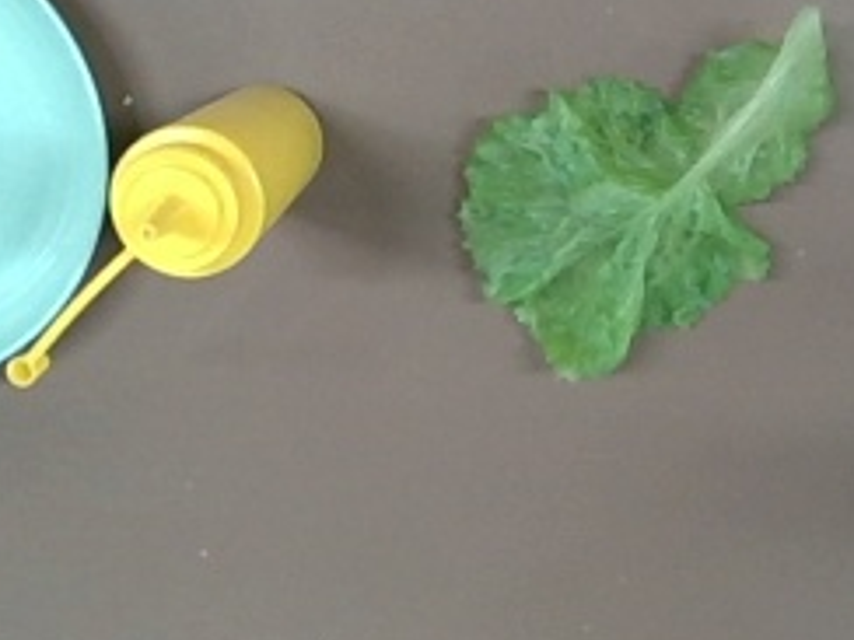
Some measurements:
Question: If the gripper is at the image centre, which way, right or left, must it move in the image to reach the yellow squeeze bottle at x=215, y=180?
Answer: Left

Question: To drag a cursor across this photo from the yellow squeeze bottle at x=215, y=180 to the green lettuce leaf, which way would you move the mouse, right or left?
Answer: Right

Question: For the shortest reach from an image edge to the green lettuce leaf, should the arm enter from the left or right edge?
Answer: Right

